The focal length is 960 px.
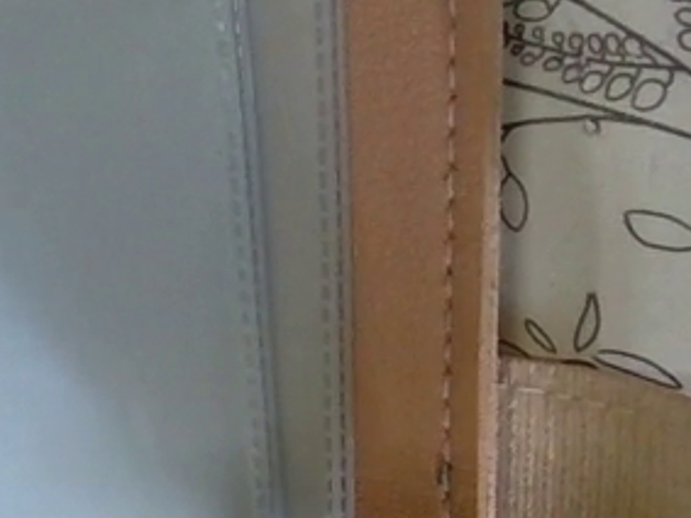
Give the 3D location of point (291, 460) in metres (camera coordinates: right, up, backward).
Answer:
(-0.005, -0.019, -0.091)

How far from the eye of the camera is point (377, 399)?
8.9 cm

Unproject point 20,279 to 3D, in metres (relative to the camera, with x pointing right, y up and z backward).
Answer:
(-0.033, -0.002, -0.095)

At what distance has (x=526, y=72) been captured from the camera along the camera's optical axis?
0.09 meters

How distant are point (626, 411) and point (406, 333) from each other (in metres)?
0.02

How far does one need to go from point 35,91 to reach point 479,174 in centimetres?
4.3

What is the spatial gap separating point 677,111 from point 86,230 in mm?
54

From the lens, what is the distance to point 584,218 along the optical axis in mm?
85

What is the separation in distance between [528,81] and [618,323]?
0.072 feet

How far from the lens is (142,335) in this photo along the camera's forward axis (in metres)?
0.09

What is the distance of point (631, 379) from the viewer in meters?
0.09

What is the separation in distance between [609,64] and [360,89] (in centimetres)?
2.0

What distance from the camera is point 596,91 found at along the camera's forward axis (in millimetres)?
83

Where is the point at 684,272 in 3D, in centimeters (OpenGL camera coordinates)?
(2.7, -0.1, -8.3)

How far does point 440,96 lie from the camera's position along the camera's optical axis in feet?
0.28

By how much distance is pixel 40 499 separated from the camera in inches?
3.93

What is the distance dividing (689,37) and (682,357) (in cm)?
2.6

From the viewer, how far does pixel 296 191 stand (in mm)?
86
